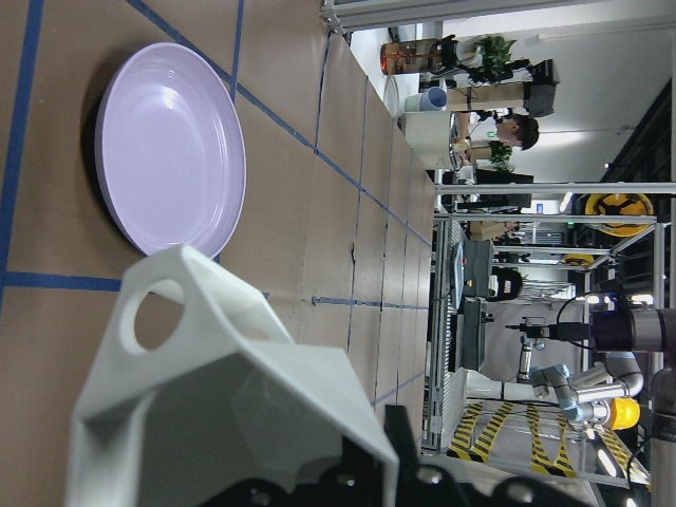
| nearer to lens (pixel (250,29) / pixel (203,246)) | Pixel (203,246) |
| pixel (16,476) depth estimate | 322 millimetres |
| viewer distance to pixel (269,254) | 647 millimetres |
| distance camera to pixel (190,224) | 475 millimetres |
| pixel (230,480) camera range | 163 millimetres |
